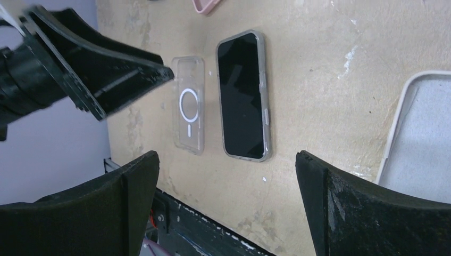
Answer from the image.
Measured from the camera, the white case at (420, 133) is 17.1cm away.
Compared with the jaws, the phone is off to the right.
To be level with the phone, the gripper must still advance 12.7cm.
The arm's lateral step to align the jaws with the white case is 14.4cm right.
